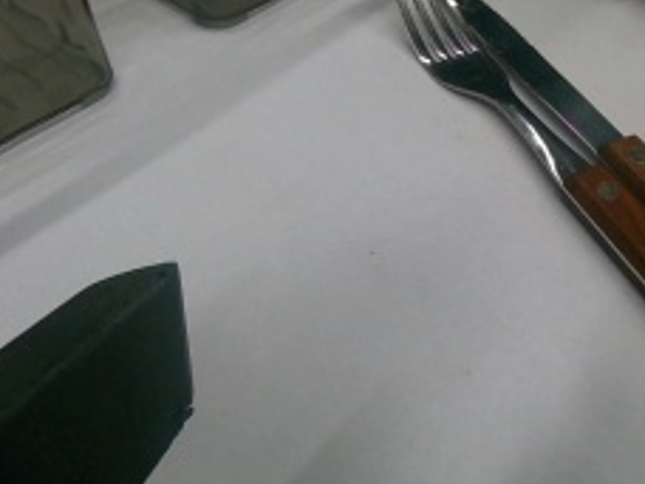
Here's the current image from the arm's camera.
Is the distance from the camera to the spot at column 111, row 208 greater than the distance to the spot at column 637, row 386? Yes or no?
yes

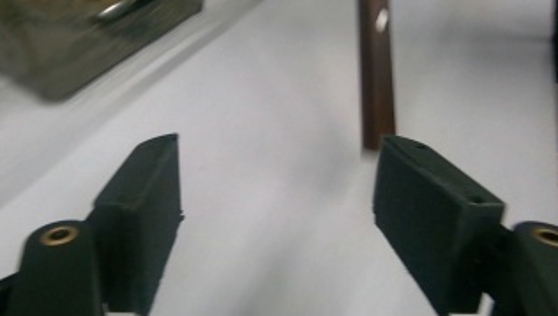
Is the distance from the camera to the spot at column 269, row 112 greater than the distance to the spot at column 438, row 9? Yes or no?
no

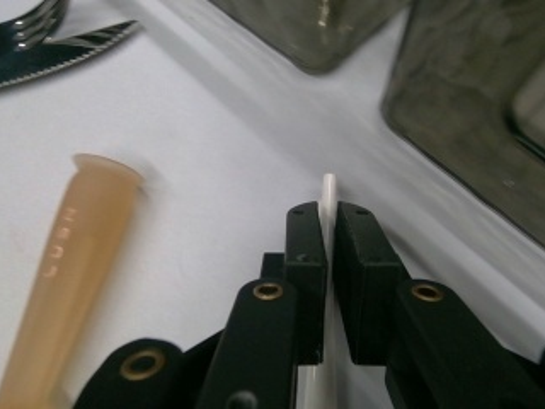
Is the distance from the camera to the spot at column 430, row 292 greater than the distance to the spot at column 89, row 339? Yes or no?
no

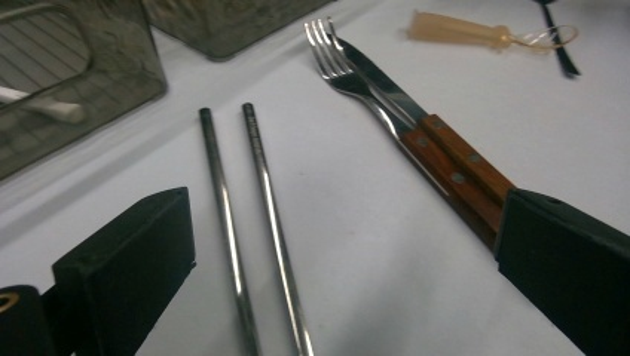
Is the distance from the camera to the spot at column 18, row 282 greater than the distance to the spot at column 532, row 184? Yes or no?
no

